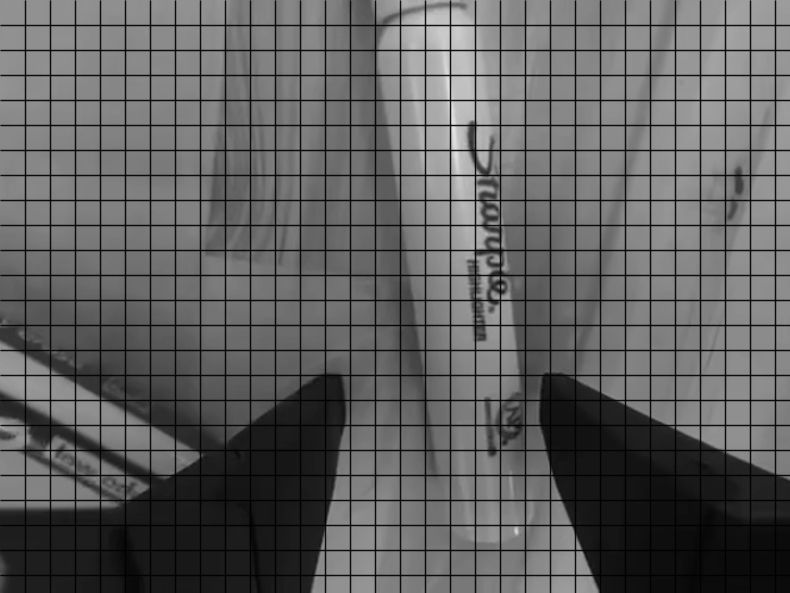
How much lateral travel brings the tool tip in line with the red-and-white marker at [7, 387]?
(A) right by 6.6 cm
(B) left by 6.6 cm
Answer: B
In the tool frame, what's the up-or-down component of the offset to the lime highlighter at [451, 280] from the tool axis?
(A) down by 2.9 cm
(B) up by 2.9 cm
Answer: B
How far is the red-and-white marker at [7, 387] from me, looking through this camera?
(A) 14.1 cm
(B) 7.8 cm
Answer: B
